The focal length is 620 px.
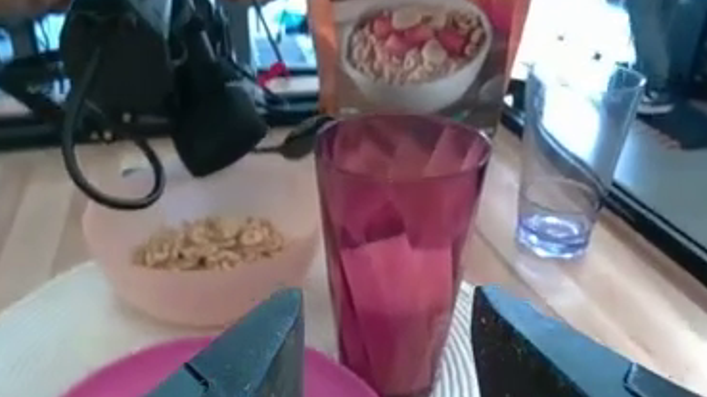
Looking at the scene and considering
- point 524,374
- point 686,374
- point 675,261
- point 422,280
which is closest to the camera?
point 524,374

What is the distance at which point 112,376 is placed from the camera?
1.059ft

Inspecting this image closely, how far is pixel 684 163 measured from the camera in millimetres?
3068

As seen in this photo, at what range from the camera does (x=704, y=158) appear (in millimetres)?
3124

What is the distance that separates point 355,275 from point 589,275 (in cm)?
25.9

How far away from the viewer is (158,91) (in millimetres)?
360

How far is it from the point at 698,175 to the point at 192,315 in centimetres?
309.5

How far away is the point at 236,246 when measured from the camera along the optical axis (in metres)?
0.44

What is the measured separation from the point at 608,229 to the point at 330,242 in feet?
1.10

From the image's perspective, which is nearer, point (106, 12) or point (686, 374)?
point (106, 12)

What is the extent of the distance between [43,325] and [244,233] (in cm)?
14.8

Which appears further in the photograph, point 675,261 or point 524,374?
point 675,261

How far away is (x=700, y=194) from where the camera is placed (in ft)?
9.11

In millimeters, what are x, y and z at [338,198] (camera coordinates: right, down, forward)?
(-8, 0, 300)

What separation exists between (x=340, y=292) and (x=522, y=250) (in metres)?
0.25

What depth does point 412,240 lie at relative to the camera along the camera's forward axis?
293 mm

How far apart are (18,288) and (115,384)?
19.2cm

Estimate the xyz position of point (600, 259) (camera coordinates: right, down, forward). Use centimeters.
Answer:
(20.3, 5.0, 51.2)

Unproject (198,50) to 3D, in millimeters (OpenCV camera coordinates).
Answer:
(-100, -95, 403)

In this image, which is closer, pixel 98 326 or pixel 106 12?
pixel 106 12

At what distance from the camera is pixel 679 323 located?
0.44 metres

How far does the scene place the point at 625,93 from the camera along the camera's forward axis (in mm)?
444

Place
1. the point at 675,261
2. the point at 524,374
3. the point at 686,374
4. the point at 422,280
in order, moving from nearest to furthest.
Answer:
the point at 524,374
the point at 422,280
the point at 686,374
the point at 675,261
